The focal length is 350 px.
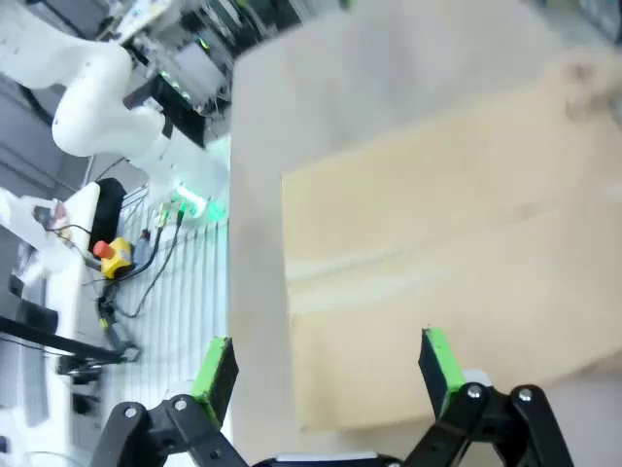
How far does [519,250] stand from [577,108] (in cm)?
15.6

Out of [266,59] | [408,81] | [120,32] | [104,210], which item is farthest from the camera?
[120,32]

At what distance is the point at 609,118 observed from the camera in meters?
0.222

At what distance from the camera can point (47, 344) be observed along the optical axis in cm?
40.7

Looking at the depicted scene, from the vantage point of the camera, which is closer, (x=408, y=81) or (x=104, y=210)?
(x=408, y=81)

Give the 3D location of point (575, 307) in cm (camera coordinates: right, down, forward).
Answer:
(18.0, 4.6, 19.5)

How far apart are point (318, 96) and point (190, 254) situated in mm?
417

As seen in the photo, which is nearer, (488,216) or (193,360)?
(488,216)

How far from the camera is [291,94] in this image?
571mm

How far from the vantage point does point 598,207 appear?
217 millimetres

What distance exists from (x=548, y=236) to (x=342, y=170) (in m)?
0.196

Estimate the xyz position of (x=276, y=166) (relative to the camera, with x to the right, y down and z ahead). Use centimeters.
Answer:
(-5.8, -11.0, 51.3)

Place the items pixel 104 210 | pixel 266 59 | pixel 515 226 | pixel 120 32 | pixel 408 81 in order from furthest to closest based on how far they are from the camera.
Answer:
pixel 120 32 > pixel 104 210 > pixel 266 59 > pixel 408 81 > pixel 515 226

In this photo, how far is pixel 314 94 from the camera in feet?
1.785

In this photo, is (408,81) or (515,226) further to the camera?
(408,81)

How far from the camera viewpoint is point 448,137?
30.0 cm

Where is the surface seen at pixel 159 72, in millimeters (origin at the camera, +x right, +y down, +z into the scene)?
(-992, -1072, 1921)

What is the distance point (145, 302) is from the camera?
71.8cm

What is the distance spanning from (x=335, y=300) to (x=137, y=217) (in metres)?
0.752

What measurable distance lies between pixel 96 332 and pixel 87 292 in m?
0.103

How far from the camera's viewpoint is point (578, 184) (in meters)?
0.231

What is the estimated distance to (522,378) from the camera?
0.193 m

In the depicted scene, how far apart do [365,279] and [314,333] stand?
0.061 meters
